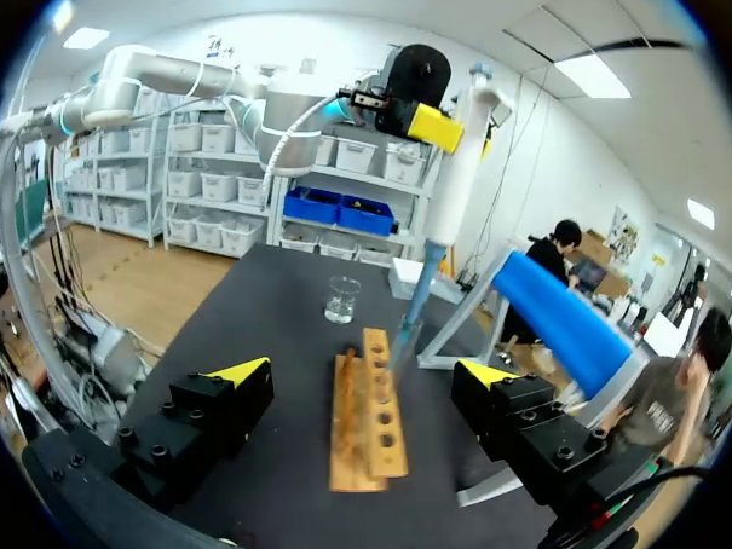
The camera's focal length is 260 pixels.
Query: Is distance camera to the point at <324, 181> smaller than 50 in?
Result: No.
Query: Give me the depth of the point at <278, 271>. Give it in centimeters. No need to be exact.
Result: Around 67 cm.
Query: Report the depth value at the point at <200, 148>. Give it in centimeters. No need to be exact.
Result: Around 166 cm.
